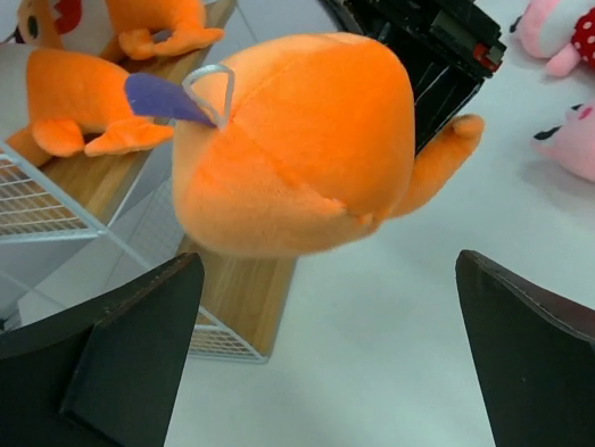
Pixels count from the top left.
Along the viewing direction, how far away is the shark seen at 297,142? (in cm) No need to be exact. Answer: That's 16 centimetres.
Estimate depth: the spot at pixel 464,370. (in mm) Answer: The camera is 387 millimetres from the spot at pixel 464,370.
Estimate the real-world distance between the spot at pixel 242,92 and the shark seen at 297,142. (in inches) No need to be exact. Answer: It comes to 1 inch.
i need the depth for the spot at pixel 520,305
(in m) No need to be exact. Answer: Maybe 0.10 metres.
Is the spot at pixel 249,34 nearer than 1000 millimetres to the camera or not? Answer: Yes
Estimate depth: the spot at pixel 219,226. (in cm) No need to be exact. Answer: Maybe 17 centimetres.
